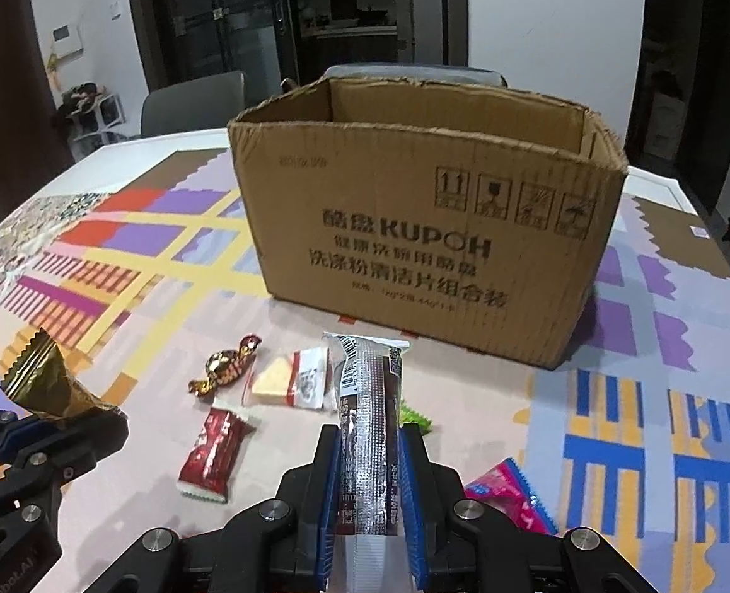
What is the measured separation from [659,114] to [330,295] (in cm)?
352.5

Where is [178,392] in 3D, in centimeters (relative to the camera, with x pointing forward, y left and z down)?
(25.6, 13.8, 6.8)

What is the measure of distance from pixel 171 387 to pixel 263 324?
8.8 centimetres

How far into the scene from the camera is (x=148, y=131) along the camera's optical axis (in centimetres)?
90.0

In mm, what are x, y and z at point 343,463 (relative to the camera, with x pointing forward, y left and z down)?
(101, 6, 46)

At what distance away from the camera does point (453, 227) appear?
0.664 feet

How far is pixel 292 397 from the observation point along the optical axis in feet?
0.785

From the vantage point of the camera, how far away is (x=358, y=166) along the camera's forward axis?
0.660 feet

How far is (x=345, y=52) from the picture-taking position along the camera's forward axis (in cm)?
296.9

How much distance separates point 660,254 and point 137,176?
32.66 inches

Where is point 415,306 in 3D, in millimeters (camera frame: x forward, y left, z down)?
(256, -33, 7)

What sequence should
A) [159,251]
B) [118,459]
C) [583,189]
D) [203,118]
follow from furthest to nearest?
[203,118] > [159,251] > [118,459] > [583,189]

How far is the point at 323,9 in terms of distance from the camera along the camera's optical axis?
3043 millimetres

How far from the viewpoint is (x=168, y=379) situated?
265mm

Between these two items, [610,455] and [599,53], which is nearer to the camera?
[610,455]

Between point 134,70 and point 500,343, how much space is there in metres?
2.223

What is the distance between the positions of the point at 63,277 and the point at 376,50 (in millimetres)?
3295

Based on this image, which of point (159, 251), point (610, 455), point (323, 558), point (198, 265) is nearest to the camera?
point (323, 558)

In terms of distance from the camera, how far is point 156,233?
438 mm

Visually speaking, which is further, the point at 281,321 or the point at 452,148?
the point at 281,321

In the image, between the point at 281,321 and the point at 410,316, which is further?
the point at 281,321

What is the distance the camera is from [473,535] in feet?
0.213

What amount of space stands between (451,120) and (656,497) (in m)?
0.318
